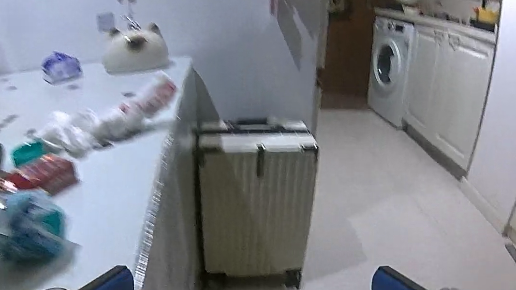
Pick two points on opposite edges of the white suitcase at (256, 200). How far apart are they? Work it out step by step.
Physical size ~ 50.9 cm
Opposite edges: (256, 276), (258, 123)
Apparent size = sqrt((258 - 256)**2 + (276 - 123)**2) = 153 px
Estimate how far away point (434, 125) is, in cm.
214.9
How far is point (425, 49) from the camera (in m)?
2.124
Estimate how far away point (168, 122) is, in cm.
54.4
